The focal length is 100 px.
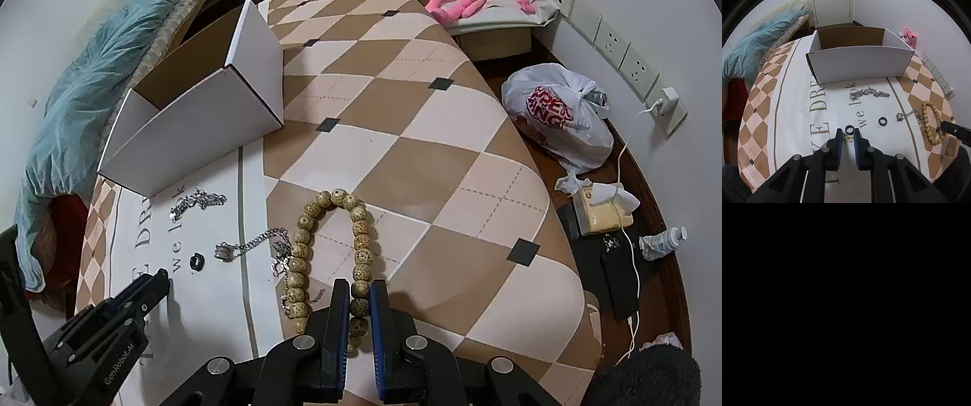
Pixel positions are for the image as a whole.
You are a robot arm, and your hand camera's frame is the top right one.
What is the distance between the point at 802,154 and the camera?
0.113 m

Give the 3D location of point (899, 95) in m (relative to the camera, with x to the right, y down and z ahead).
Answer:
(0.096, -0.020, 0.157)

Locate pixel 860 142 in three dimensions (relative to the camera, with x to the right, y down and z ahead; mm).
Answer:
(13, 37, 92)

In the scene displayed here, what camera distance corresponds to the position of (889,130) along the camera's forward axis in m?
0.129

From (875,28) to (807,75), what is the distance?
20.0 cm

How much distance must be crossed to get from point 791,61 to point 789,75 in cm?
6.6

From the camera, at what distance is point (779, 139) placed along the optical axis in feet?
0.396

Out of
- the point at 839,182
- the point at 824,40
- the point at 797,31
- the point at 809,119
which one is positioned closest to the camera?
the point at 839,182

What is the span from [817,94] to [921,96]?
208mm

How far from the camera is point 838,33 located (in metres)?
0.179

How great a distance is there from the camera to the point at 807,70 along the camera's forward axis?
193 millimetres

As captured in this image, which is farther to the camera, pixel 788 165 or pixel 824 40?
pixel 824 40

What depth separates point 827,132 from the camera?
12.9 cm

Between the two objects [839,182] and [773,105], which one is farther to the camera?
[773,105]

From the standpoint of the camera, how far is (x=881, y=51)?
12.1cm

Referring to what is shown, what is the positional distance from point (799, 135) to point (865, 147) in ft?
0.321

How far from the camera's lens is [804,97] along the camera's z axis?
157 mm
